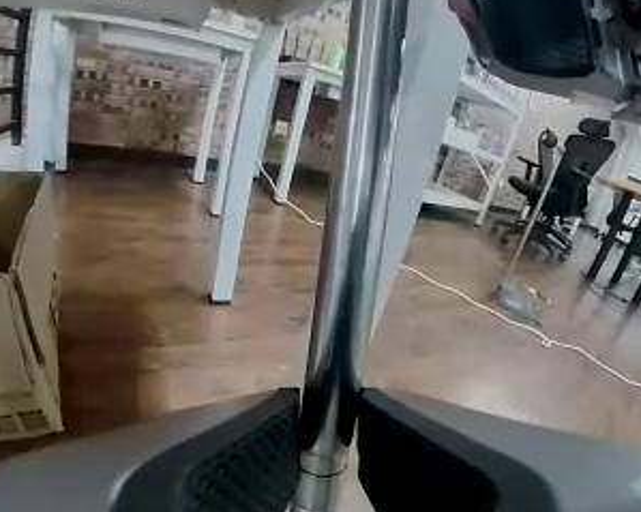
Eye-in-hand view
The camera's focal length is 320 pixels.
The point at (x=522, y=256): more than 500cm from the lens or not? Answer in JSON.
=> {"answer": false}
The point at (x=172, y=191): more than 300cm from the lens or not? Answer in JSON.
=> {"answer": false}
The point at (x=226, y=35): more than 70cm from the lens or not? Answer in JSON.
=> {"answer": true}
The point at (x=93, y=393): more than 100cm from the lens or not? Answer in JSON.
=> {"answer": false}
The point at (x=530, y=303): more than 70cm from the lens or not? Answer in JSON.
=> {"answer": true}
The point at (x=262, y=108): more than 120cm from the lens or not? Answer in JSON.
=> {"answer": false}
